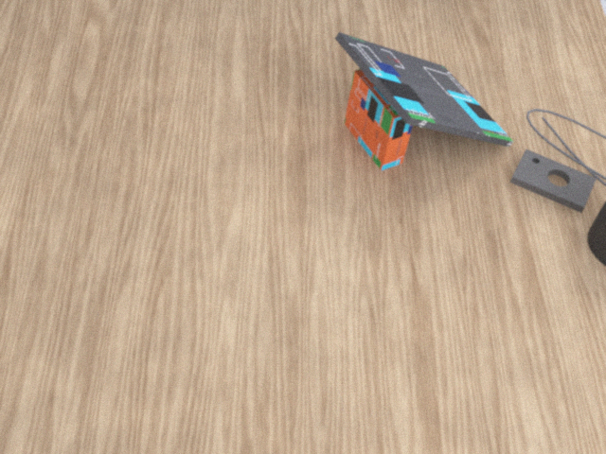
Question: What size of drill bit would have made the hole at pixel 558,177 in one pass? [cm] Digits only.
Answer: 2.8

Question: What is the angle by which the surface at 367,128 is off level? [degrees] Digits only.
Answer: 90

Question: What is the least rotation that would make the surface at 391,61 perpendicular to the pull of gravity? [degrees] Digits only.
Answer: 32

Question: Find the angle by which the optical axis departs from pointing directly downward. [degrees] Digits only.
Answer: 39

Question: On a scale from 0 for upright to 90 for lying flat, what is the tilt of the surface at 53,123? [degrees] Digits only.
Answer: 90

